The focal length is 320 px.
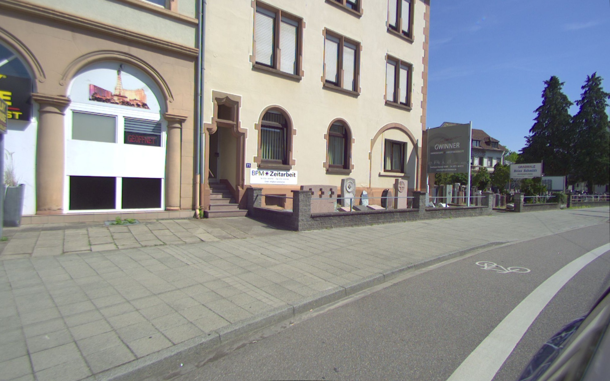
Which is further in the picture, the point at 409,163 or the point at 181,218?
the point at 409,163

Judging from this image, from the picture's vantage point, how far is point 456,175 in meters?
26.2

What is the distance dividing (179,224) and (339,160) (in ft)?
23.9

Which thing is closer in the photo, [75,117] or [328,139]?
[75,117]

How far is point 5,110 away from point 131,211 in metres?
3.44

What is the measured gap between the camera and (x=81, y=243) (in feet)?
19.6

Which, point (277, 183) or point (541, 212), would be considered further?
point (541, 212)

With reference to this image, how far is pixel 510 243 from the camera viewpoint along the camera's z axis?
857 cm

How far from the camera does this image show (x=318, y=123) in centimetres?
1248

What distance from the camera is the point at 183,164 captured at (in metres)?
9.34

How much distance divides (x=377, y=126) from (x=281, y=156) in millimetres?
5453

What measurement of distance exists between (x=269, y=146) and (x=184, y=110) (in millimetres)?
3579

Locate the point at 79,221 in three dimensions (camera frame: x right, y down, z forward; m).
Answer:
(-5.50, 0.83, 7.83)

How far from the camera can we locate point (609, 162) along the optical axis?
37.5 meters

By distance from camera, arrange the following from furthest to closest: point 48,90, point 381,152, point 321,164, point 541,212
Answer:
1. point 541,212
2. point 381,152
3. point 321,164
4. point 48,90

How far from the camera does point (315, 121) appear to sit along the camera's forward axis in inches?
487

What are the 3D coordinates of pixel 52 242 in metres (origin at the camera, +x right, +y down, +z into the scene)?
(-4.61, 0.99, 5.86)

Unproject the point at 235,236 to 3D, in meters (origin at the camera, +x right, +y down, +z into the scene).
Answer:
(-1.50, 1.10, 7.31)

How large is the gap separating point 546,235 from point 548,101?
45590mm

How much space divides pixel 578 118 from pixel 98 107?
174ft

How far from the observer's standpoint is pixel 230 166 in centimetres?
1035

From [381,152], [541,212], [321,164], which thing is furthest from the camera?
[541,212]

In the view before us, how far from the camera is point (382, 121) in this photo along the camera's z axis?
14774mm
